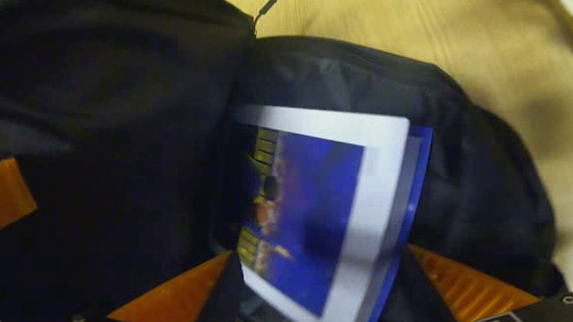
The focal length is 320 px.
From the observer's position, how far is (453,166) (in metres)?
0.159

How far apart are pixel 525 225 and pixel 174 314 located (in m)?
0.172

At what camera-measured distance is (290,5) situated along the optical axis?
337mm

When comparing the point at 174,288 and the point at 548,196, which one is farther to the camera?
the point at 548,196

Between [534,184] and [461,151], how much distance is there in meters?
0.051

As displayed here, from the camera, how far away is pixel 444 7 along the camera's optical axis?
0.192m

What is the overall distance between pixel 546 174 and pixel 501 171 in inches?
1.37

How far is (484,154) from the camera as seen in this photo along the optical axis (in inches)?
5.87

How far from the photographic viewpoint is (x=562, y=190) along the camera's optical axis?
128 millimetres

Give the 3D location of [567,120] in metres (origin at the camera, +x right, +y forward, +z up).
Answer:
(0.164, 0.128, 0.021)

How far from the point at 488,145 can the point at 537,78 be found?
64 millimetres

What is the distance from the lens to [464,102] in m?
0.167

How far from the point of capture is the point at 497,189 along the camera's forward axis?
0.142 meters

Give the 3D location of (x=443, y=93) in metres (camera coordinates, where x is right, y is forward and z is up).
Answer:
(0.096, 0.171, 0.045)

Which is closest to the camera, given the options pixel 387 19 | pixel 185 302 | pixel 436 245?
pixel 185 302

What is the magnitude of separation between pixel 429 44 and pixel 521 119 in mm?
96

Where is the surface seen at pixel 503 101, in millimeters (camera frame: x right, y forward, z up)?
(137, 161, 39)

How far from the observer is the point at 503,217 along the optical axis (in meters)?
0.137

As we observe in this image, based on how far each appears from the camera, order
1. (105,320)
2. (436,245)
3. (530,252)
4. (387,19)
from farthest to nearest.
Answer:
(387,19)
(436,245)
(530,252)
(105,320)

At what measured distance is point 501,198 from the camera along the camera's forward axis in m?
0.140

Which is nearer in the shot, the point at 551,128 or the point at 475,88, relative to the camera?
the point at 551,128

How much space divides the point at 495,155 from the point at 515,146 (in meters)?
0.020

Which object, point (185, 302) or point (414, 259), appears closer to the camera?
point (185, 302)
